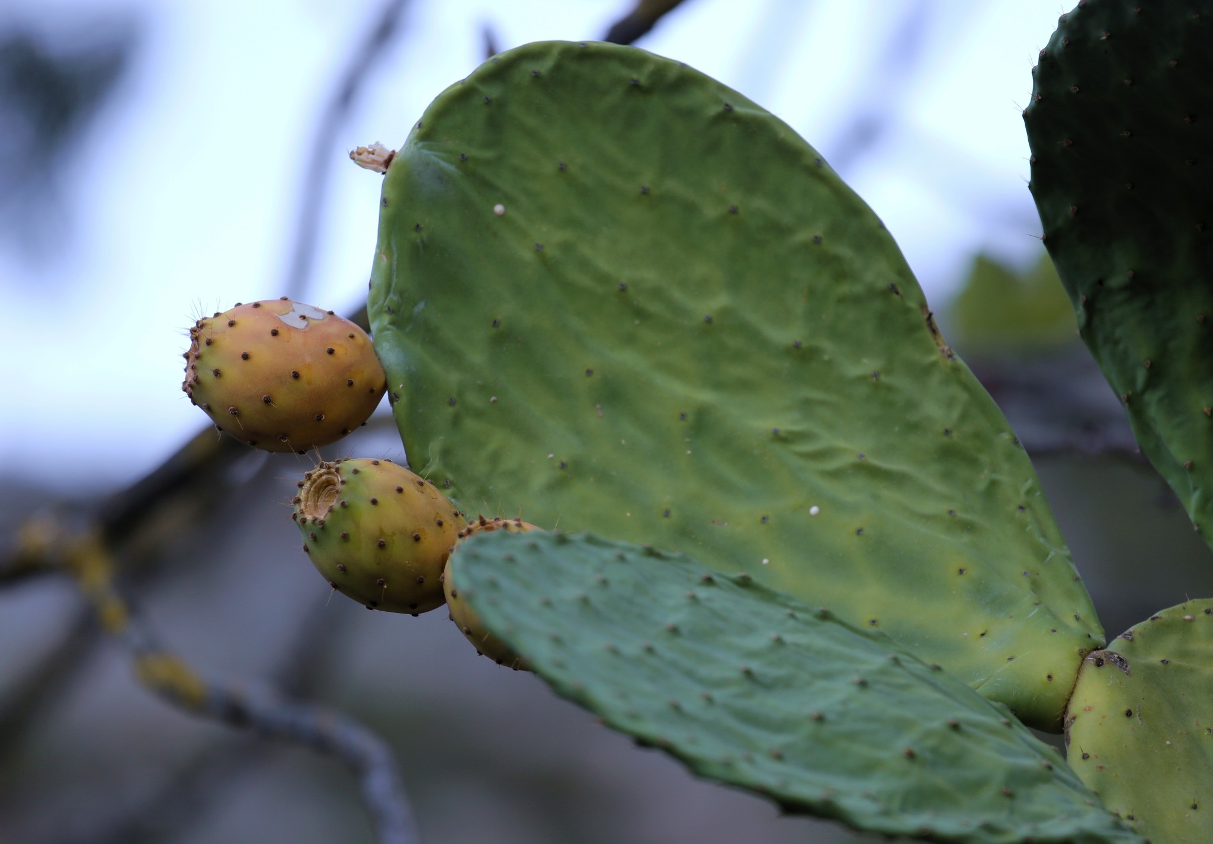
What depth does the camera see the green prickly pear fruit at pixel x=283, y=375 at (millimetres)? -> 508 millimetres
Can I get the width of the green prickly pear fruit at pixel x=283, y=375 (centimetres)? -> 5.2 centimetres
